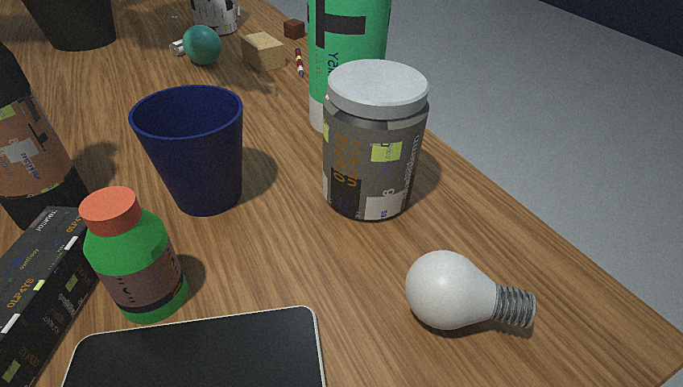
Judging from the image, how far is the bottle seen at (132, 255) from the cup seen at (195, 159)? Roughly 94 mm
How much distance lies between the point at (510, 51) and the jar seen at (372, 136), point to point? Roughly 2403 mm
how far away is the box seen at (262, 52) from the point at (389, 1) Roughly 249 mm
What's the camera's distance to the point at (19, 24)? Roughly 692 mm
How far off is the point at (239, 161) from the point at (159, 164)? Roughly 66 mm
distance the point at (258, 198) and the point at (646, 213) Roughly 1423 mm
